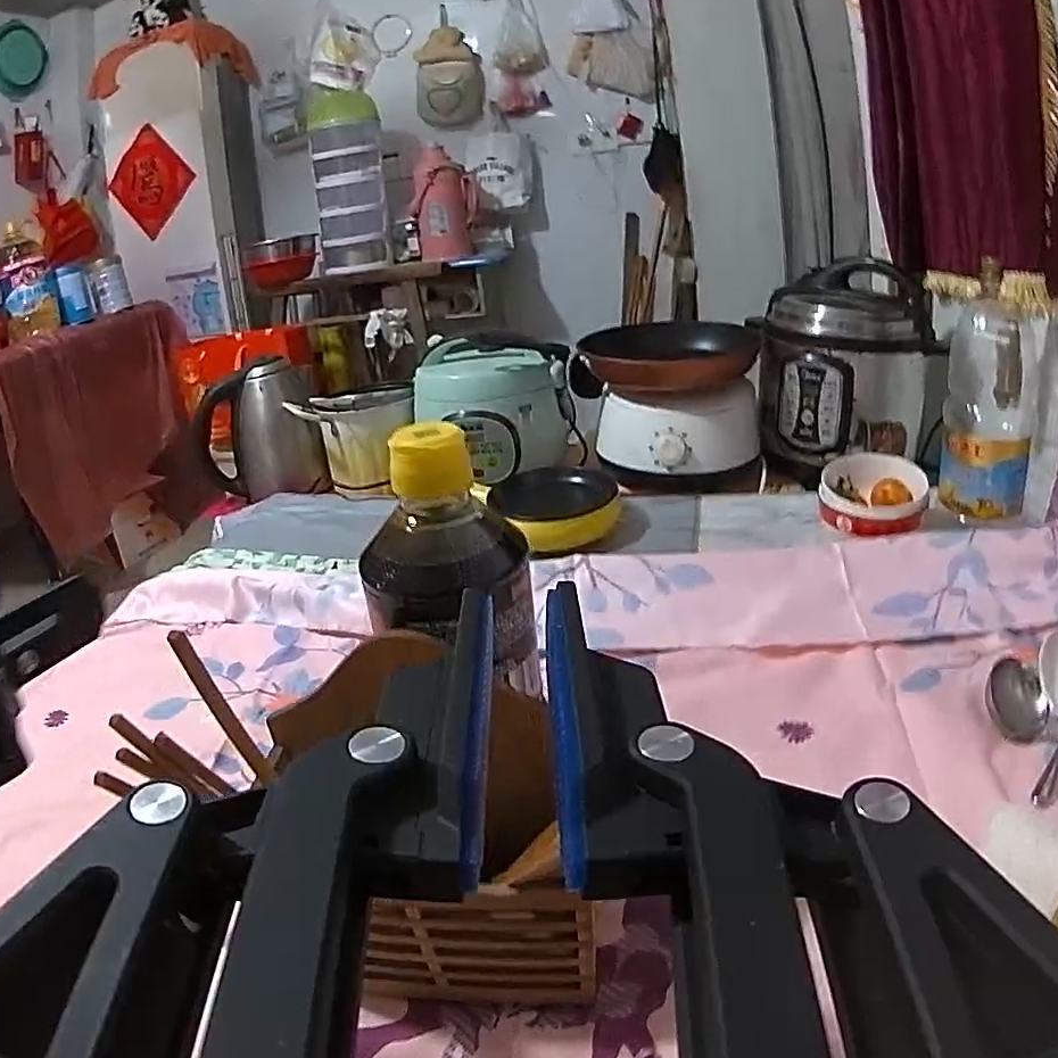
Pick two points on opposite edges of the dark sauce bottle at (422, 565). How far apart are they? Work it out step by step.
Physical span ≈ 7.3 cm
Edges: (360, 571), (527, 555)
Apparent span = √((527 - 360)² + (571 - 555)²) = 168 px
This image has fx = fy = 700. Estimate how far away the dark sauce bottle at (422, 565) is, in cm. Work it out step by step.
Depth = focal length · physical span / apparent span = 700 · 7.3 / 168 = 30.4 cm
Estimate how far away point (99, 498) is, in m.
1.711
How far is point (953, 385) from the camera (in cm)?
66.4
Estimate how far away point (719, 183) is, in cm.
208.0
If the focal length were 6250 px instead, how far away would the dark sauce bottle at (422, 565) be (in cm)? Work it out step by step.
Depth = focal length · physical span / apparent span = 6250 · 7.3 / 168 = 271.6 cm
